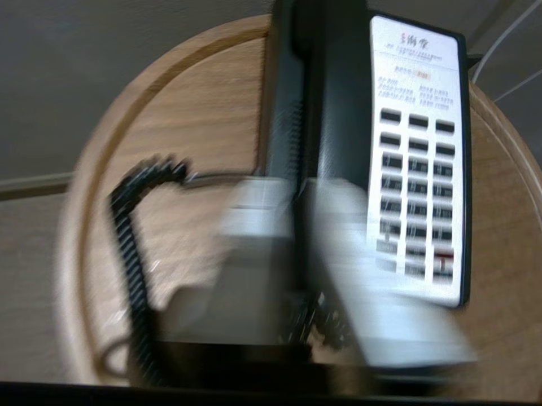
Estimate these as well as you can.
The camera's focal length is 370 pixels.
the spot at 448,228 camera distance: 25.9 cm.
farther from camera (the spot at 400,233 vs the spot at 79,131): The spot at 79,131.
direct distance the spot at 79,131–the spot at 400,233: 53.0 cm.
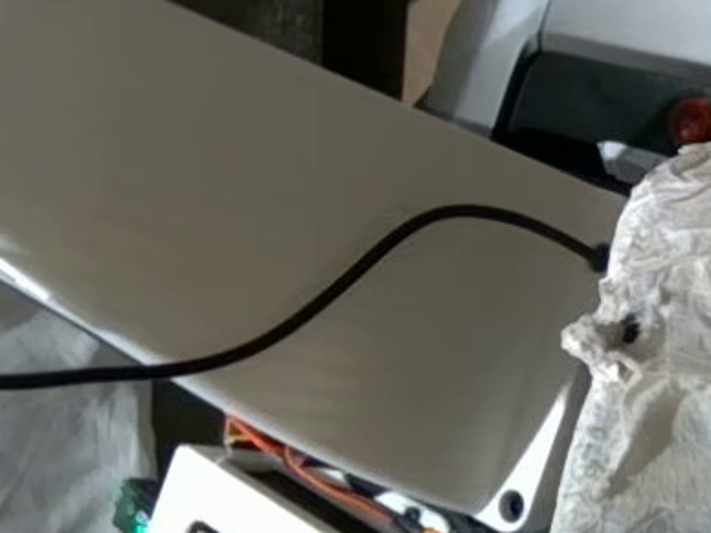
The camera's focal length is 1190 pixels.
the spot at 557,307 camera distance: 41.4 cm.
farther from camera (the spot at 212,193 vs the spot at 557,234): The spot at 557,234.
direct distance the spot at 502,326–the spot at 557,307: 2.5 cm.
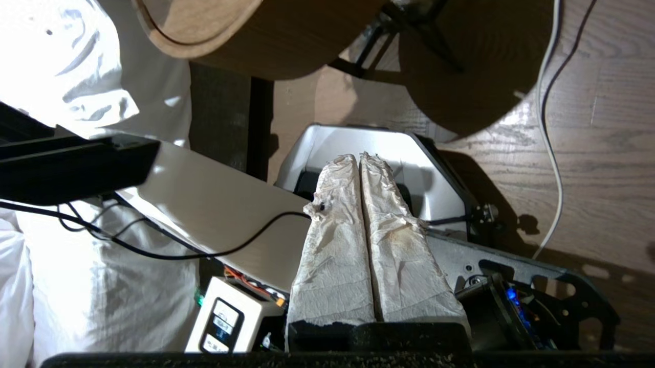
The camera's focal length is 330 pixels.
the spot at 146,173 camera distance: 30.8 cm.
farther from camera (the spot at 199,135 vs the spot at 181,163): The spot at 199,135.
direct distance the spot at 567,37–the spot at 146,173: 75.1 cm.
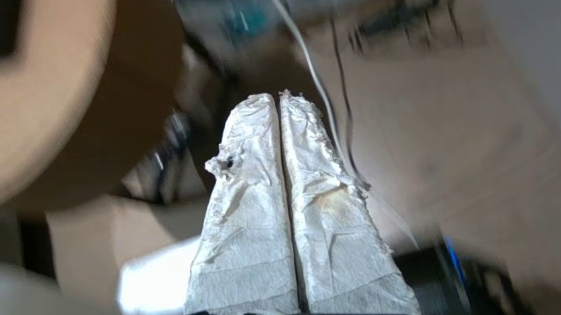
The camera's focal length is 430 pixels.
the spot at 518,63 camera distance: 78.5 cm.
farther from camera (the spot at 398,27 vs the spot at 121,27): The spot at 398,27.
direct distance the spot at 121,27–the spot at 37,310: 28.0 cm.
